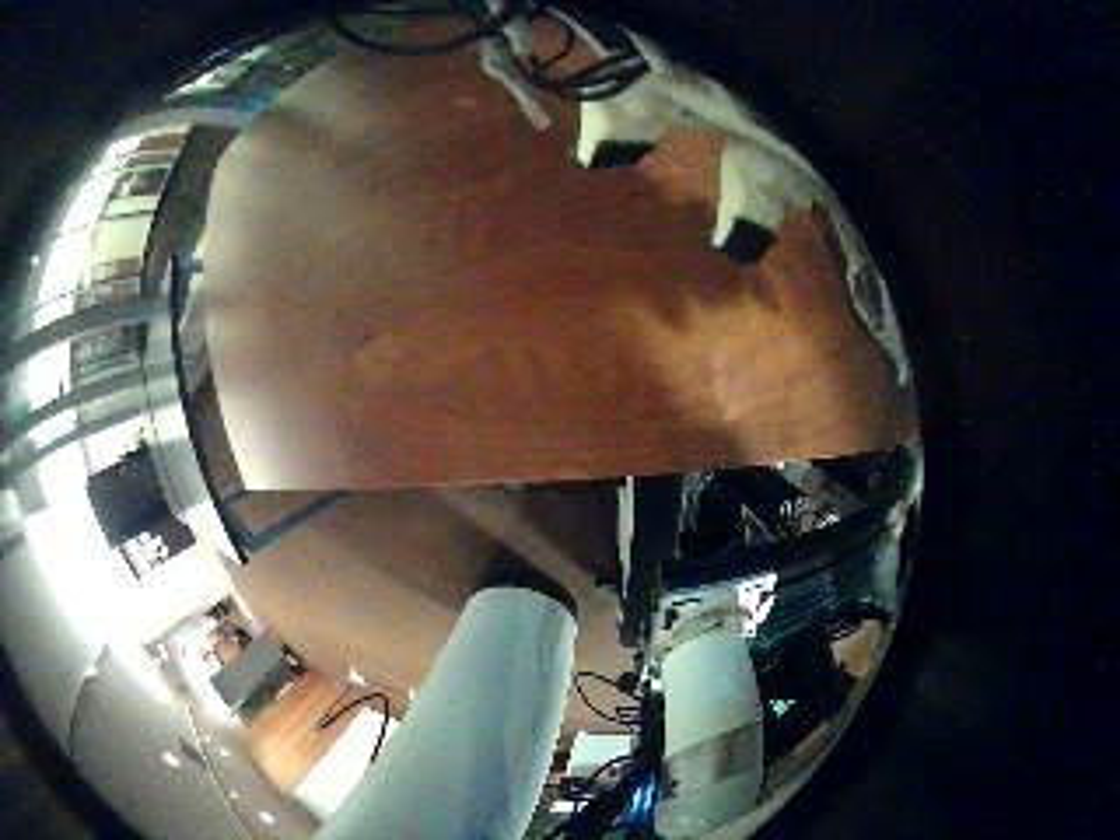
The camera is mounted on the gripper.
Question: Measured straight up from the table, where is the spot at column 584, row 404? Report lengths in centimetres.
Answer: about 0.0 cm

